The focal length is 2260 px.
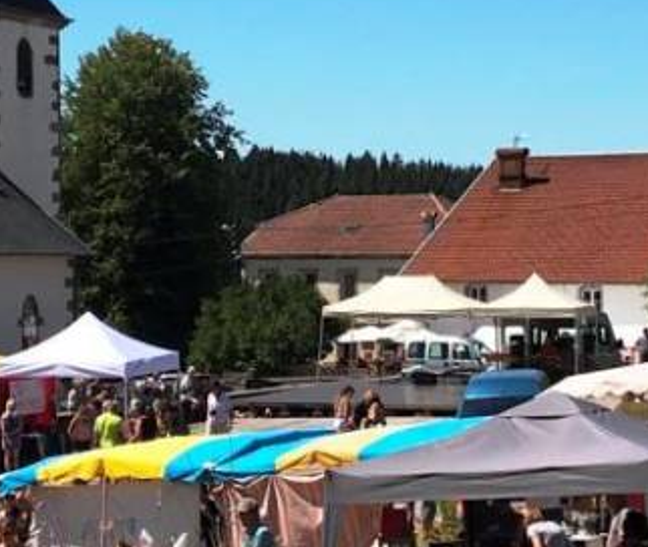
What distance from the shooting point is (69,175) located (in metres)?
67.9

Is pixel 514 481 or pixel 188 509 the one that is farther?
pixel 188 509

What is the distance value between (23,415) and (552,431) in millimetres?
18994

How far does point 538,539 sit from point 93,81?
53.8 meters

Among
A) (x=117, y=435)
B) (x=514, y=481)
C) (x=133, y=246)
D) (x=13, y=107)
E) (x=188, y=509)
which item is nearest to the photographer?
(x=514, y=481)

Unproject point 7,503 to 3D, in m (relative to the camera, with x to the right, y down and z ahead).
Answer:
(-3.02, 2.19, 21.51)

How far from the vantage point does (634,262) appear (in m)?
64.6

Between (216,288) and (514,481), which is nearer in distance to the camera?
(514,481)

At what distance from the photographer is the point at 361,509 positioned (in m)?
19.8

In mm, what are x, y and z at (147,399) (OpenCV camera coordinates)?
(-2960, 2114, 38021)

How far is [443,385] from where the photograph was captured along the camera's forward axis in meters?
44.8

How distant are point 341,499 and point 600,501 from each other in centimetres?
764

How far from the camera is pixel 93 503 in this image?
20.4m

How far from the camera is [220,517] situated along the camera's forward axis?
67.0 ft

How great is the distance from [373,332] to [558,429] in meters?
34.2

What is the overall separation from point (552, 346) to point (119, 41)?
23.0 m

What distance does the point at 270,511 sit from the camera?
19.6m

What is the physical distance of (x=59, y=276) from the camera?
166ft

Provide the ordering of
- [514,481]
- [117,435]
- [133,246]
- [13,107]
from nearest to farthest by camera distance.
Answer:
1. [514,481]
2. [117,435]
3. [13,107]
4. [133,246]

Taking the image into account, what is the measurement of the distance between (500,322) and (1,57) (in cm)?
1316

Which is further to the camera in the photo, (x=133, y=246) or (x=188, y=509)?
(x=133, y=246)

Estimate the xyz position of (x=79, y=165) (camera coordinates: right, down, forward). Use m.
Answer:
(-7.35, -3.24, 67.87)

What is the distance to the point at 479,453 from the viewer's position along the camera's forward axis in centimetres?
1556
